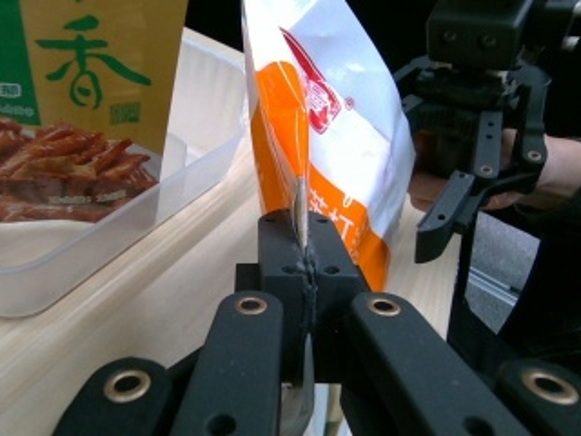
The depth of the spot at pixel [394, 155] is 0.177 meters.
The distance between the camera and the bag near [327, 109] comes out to 0.145 meters.
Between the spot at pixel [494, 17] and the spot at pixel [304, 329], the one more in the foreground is the spot at pixel [304, 329].
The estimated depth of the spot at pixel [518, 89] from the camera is 0.220 meters.
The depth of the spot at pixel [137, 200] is 0.221 meters.
